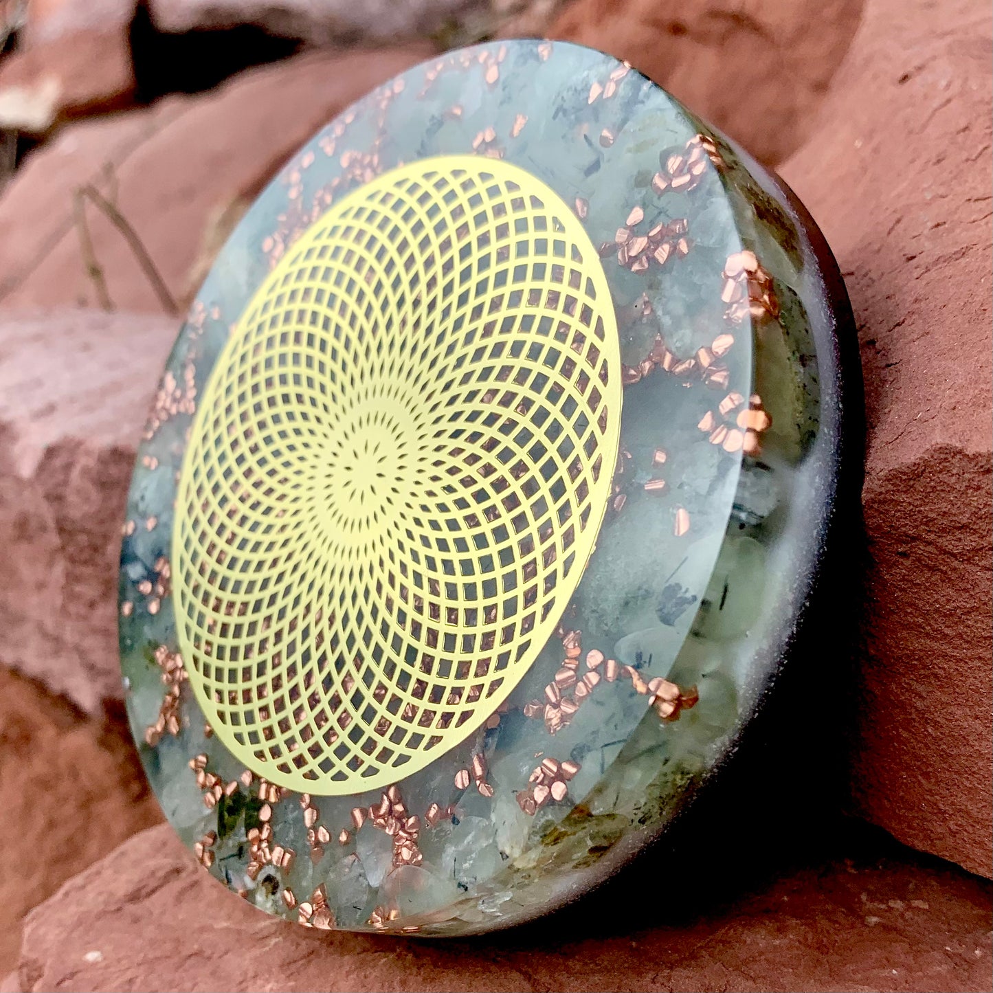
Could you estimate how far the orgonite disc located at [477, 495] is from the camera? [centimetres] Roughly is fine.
15 centimetres
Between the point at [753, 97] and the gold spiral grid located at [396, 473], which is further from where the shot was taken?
the point at [753, 97]
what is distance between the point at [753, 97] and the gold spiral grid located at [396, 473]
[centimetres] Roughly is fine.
9 centimetres
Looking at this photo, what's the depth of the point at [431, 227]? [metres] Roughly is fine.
0.16 metres
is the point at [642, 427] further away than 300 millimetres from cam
no
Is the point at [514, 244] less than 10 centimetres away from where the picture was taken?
no
